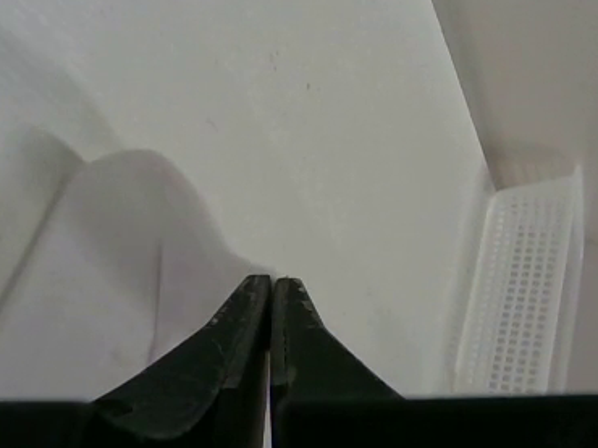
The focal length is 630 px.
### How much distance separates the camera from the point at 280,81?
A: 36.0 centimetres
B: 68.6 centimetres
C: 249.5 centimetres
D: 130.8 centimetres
A

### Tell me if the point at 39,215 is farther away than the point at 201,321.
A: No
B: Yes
A

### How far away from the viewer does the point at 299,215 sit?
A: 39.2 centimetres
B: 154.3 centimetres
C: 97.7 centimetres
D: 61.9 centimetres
A

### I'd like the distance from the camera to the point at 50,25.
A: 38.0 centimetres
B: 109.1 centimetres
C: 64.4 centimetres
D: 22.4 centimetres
D

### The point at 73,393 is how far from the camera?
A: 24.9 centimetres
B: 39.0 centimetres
A

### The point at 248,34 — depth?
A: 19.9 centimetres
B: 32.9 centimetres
B

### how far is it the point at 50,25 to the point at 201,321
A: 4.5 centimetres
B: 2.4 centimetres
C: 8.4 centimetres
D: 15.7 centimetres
D

